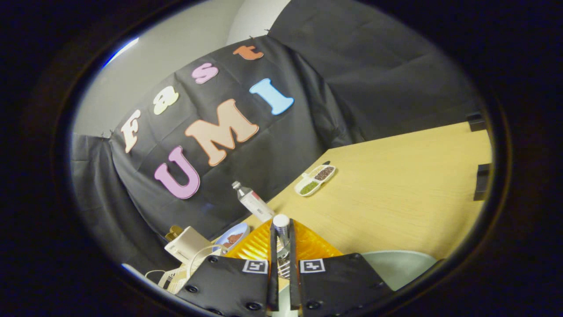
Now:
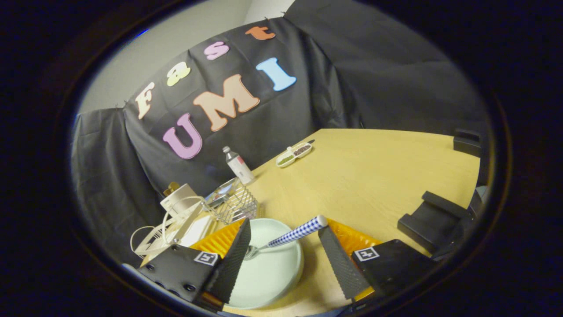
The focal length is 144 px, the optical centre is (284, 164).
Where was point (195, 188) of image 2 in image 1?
[200, 230]
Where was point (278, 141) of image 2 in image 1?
[286, 169]
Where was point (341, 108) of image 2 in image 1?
[343, 124]
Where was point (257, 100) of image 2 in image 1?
[256, 127]
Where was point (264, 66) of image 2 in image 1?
[258, 88]
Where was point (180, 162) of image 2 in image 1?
[176, 202]
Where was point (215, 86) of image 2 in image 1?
[208, 113]
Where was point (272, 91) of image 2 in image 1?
[271, 116]
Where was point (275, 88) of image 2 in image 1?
[273, 112]
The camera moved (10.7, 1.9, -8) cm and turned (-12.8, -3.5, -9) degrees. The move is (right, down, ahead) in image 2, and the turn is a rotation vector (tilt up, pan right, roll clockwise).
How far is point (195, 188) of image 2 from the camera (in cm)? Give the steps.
Match in image 1: (200, 230)
Lens distortion: too large to triangulate
Estimated depth ≈ 95.3 cm
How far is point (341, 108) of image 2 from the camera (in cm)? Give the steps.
Match in image 1: (343, 124)
Lens distortion: too large to triangulate
Estimated depth ≈ 79.7 cm
